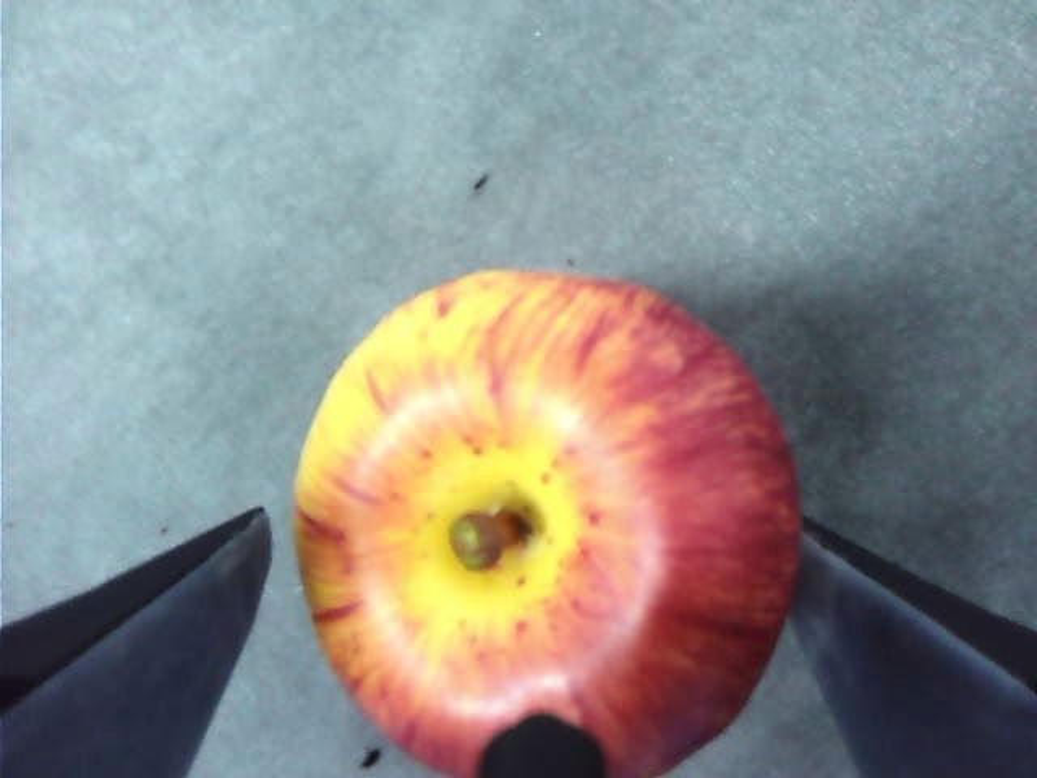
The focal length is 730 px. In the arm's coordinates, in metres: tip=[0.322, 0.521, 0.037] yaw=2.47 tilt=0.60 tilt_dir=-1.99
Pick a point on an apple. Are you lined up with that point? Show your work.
Apple: at (541, 519)
Where the gripper would land if it went straight down: (530, 527)
Offset right in the picture ≈ 0.009 m
Offset up in the picture ≈ 0.000 m
Picture right, in the arm's axes = (cos(yaw), sin(yaw)) = (cos(2.47), sin(2.47)) = (-0.783, 0.622)
Picture up, in the arm's axes = (-sin(yaw), cos(yaw)) = (-0.622, -0.783)
Move = offset right × picture right + offset up × picture up = 0.009 × (-0.783, 0.622) + 0.000 × (-0.622, -0.783) = (-0.007, 0.006) m
Goal = tip + move = (0.322, 0.521) + (-0.007, 0.006) = (0.315, 0.527) m
Length of the move = √((-0.007)² + 0.006²) = 0.009 m
Lined up (within 0.02 m)? 0.009 < 0.02, so yes
